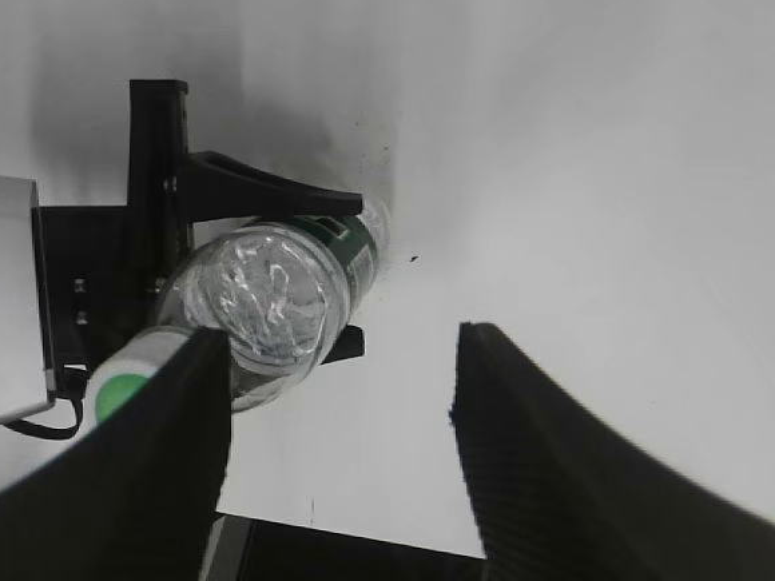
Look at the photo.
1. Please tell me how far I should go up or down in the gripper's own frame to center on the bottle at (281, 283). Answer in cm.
down by 3.6
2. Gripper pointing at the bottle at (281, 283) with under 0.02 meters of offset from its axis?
no
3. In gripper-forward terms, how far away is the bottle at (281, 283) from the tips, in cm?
10.0
